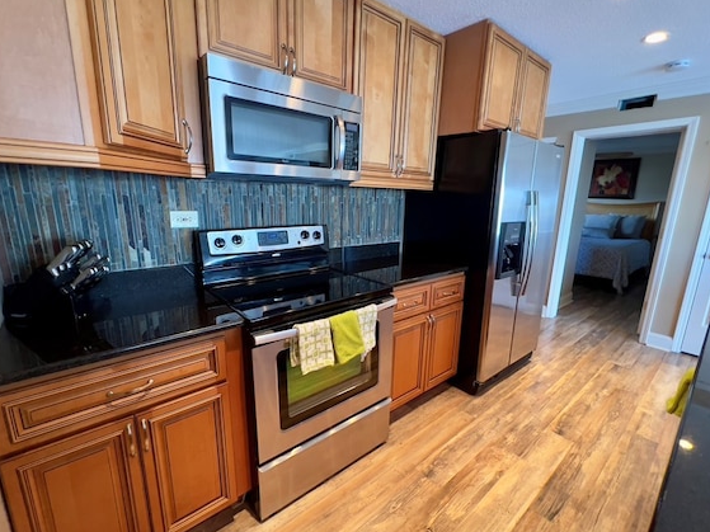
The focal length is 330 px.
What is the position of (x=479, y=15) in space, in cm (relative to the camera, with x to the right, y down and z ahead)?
(69, -139, 185)

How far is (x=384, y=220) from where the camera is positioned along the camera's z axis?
2.43 meters

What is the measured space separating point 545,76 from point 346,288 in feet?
7.46

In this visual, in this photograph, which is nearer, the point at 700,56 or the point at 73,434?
the point at 73,434

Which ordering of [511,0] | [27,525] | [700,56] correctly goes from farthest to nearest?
[700,56] → [511,0] → [27,525]

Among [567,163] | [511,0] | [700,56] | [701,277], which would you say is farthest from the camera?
[567,163]

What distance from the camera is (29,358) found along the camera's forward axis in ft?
2.89

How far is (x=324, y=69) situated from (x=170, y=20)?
657 millimetres

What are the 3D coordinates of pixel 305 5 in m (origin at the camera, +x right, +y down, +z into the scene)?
(-0.22, -1.16, 1.48)

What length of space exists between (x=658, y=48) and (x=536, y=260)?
1.55m

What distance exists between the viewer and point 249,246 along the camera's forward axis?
1728 millimetres

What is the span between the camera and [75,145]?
3.15 feet

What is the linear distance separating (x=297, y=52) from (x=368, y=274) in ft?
3.71

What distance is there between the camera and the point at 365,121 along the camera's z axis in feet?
5.95

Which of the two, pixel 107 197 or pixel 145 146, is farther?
pixel 107 197

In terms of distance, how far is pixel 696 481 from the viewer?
55 centimetres

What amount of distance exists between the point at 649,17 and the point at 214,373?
278cm

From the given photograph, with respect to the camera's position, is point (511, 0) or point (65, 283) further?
point (511, 0)

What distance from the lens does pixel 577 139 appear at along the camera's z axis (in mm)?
3364

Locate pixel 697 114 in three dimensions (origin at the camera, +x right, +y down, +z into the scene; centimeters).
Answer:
(286, -126, 275)

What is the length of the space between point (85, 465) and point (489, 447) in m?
1.82

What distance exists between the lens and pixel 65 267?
3.61ft

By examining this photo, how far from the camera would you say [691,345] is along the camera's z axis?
296 cm
